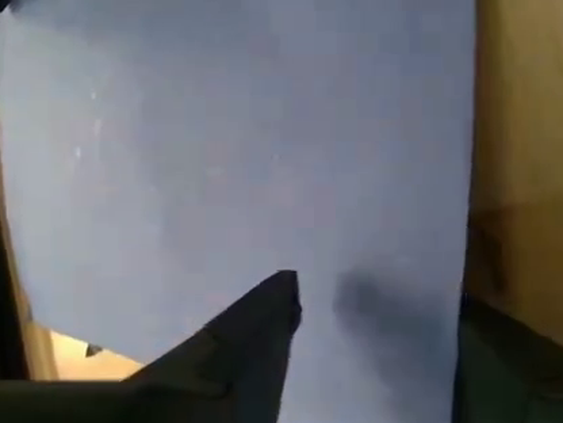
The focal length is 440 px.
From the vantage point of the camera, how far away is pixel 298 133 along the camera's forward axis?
0.375 ft

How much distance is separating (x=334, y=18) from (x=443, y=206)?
5.1 centimetres

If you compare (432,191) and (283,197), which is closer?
(432,191)

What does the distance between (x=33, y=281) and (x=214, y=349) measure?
23.5 centimetres

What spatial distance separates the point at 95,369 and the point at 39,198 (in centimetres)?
9.0

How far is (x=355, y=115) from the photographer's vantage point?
102 millimetres

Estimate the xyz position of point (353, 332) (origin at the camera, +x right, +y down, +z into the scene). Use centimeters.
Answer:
(1.9, 3.1, 11.0)

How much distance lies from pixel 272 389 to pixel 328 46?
0.254 feet

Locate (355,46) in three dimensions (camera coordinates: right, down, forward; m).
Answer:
(0.017, -0.038, 0.100)

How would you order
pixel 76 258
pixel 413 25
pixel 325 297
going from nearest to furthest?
pixel 413 25, pixel 325 297, pixel 76 258

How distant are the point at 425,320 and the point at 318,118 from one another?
55 millimetres

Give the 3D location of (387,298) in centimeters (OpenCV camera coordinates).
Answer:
(2.5, 2.1, 10.2)

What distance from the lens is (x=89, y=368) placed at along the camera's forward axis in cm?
22.9

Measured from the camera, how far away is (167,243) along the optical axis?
0.528ft

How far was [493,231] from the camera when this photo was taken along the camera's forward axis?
85 millimetres

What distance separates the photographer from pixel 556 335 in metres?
0.080

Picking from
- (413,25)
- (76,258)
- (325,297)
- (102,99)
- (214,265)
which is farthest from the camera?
(76,258)

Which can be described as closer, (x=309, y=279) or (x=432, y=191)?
(x=432, y=191)

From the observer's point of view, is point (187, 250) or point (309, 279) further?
point (187, 250)

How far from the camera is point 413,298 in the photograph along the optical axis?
98mm

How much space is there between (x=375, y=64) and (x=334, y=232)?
0.041 metres

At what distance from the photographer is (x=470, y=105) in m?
0.085

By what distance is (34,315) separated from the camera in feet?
0.897
